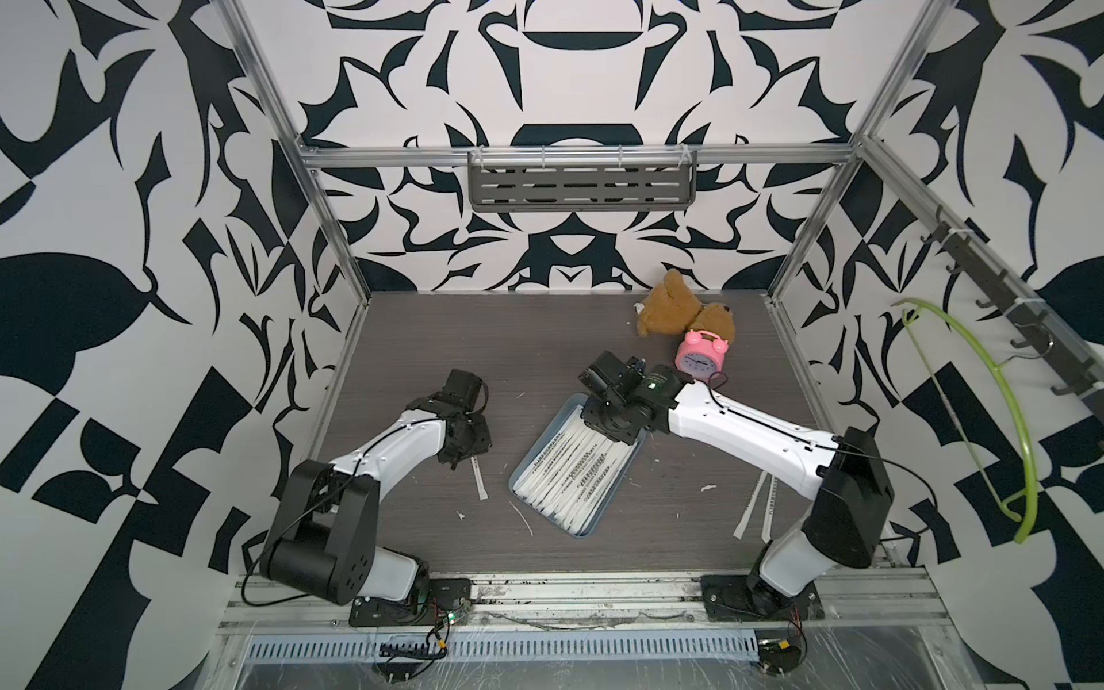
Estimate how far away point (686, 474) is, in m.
0.91
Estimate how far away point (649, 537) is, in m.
0.83
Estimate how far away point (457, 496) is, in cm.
87.7
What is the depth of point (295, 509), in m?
0.45
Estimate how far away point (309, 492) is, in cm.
45.0
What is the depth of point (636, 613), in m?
0.75
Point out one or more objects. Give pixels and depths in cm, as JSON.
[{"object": "white cable duct strip", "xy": [449, 647], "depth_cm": 71.5}, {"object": "brown teddy bear", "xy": [673, 307], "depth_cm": 107.9}, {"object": "small white paper scrap", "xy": [524, 518], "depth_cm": 85.0}]
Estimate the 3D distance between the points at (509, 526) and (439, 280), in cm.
70.9
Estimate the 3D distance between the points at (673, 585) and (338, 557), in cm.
59.3
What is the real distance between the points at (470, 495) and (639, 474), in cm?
34.9
